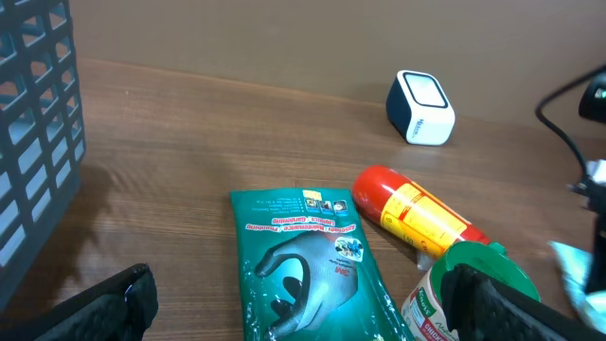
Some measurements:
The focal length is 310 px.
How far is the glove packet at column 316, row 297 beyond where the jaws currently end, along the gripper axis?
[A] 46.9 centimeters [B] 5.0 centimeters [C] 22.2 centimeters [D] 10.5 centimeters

[D] 10.5 centimeters

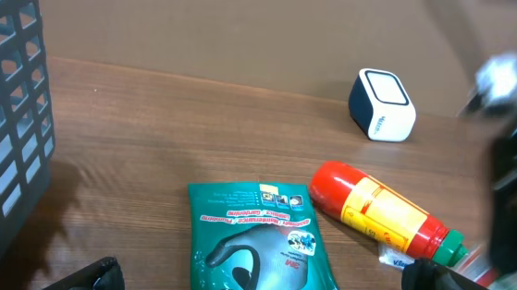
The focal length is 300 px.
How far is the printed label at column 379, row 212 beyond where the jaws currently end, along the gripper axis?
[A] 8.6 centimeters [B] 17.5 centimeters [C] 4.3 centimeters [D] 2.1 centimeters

[B] 17.5 centimeters

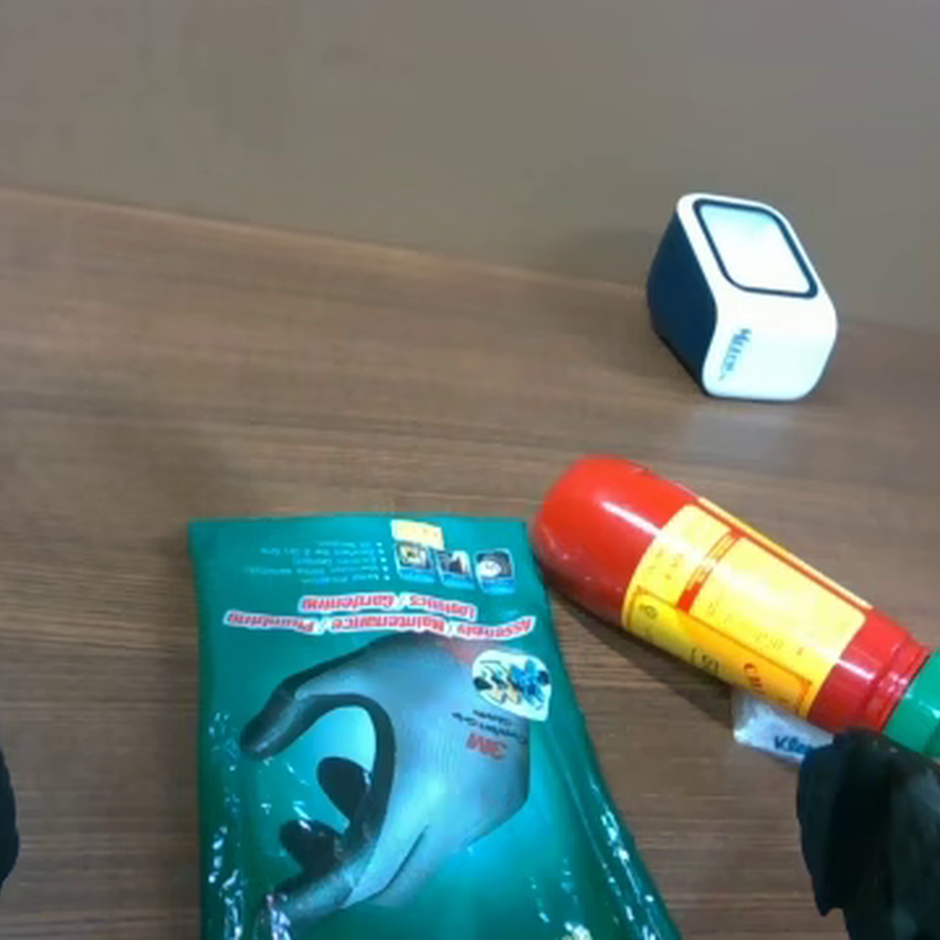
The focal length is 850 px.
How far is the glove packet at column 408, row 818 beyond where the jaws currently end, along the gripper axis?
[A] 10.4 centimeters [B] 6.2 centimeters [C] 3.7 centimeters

[A] 10.4 centimeters

